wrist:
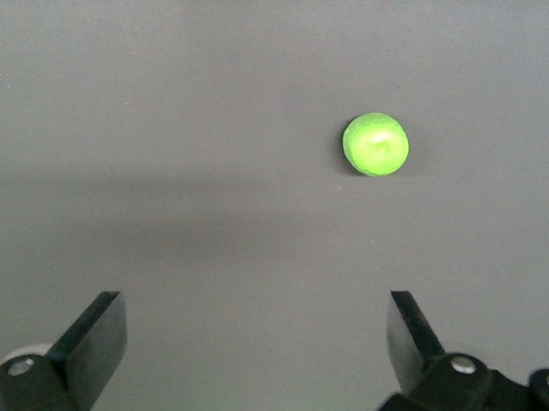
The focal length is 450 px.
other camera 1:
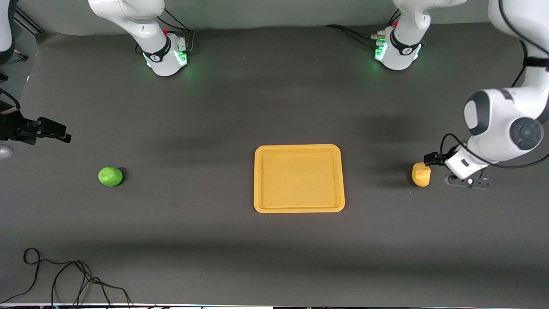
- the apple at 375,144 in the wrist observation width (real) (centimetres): 7.3
